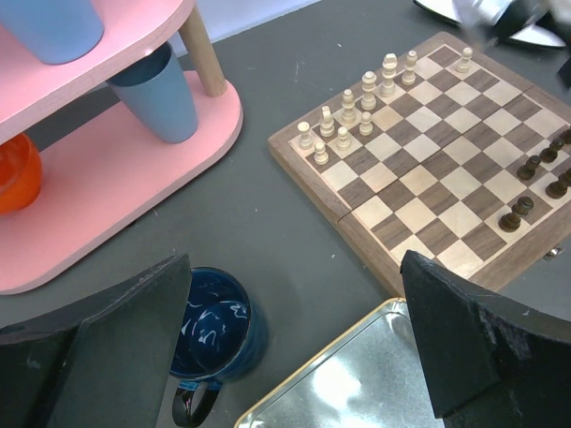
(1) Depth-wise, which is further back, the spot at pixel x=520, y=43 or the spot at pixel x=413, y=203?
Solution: spot at pixel x=520, y=43
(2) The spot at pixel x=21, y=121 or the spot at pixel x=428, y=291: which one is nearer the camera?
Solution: spot at pixel x=428, y=291
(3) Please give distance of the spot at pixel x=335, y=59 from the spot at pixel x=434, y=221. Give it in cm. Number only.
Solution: 29.5
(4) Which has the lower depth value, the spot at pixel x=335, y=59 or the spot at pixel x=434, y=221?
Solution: spot at pixel x=434, y=221
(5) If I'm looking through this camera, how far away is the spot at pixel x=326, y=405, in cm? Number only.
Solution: 31.8
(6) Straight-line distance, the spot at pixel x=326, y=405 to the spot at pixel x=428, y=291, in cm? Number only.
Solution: 24.6
